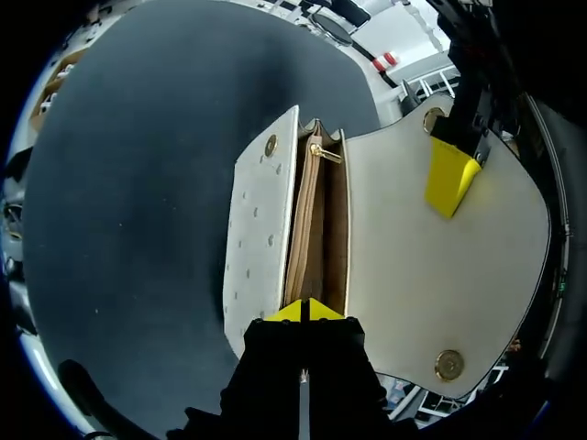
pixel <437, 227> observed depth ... 9.4 centimetres.
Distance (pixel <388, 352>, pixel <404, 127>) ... 15.7 centimetres.
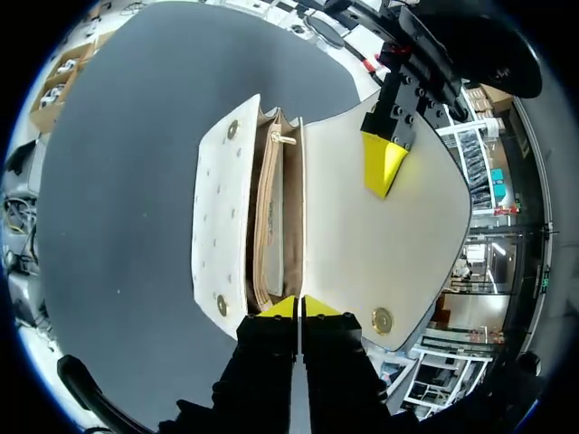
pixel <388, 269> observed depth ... 11.5 centimetres.
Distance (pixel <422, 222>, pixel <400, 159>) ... 4.0 centimetres.
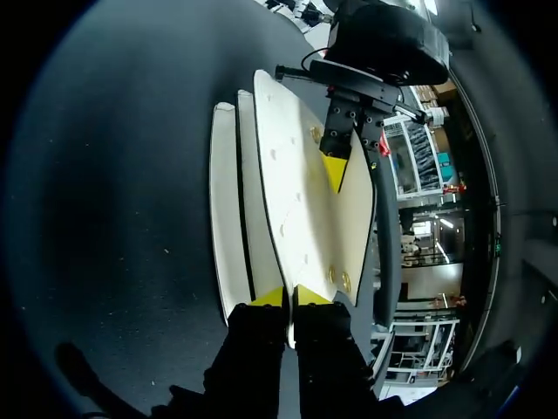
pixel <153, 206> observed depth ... 9.3 centimetres.
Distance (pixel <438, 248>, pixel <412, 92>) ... 362.8 centimetres.
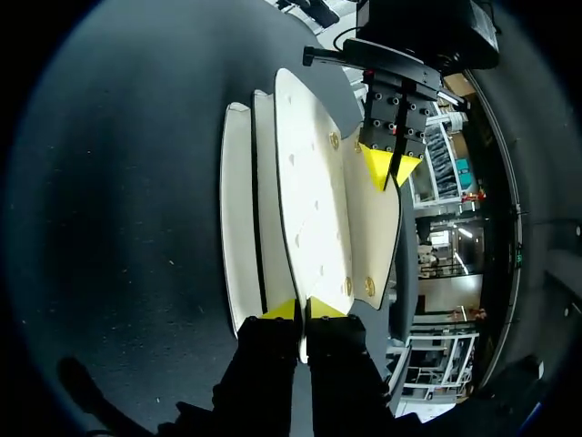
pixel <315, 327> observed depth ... 7.6 centimetres.
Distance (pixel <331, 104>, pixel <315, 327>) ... 38.2 centimetres.
